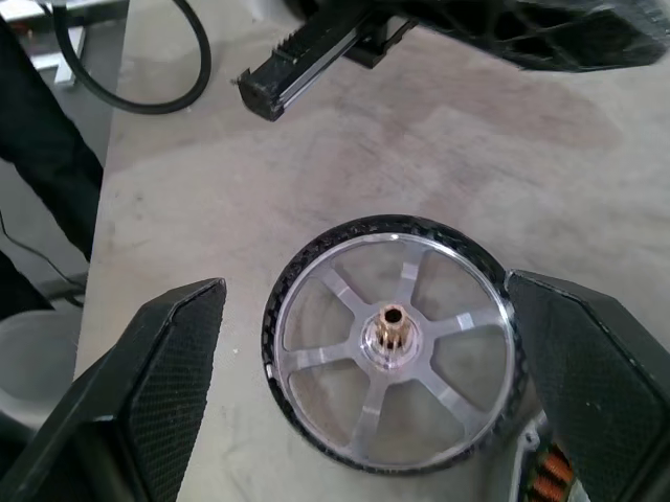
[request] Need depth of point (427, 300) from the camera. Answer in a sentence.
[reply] Point (427, 300) sits about 6.4 in away.
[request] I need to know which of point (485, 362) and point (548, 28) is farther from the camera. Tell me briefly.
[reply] Probably point (485, 362).
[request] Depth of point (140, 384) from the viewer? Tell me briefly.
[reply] 2.4 in.
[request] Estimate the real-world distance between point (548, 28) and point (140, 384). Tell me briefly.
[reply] About 4.1 in.
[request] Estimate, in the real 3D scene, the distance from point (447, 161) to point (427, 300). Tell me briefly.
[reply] Roughly 2.8 in.
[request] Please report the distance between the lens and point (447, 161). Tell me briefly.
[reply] Looks like 7.6 in.
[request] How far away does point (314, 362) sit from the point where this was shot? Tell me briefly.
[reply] Looks like 6.2 in.
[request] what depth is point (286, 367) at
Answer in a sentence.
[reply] Point (286, 367) sits about 6.2 in away.
